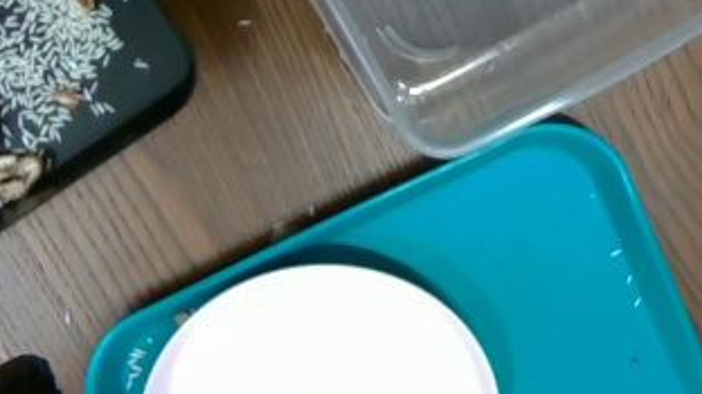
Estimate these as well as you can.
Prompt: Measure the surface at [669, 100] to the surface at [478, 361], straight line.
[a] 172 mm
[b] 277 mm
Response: [a]

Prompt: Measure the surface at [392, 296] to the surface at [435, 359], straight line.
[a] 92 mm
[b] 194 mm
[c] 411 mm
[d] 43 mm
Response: [d]

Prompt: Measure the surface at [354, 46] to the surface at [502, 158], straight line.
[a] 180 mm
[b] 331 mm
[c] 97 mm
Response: [c]

